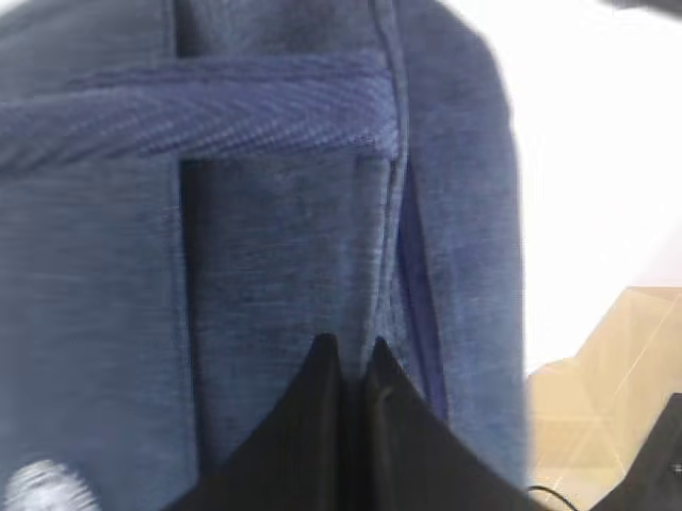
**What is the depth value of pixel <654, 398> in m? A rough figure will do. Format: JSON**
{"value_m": 2.0}

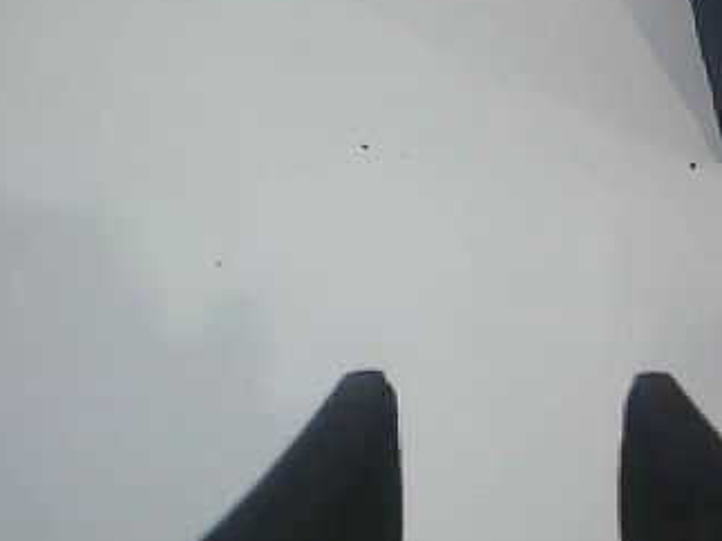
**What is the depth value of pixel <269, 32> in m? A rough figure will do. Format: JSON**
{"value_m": 0.5}

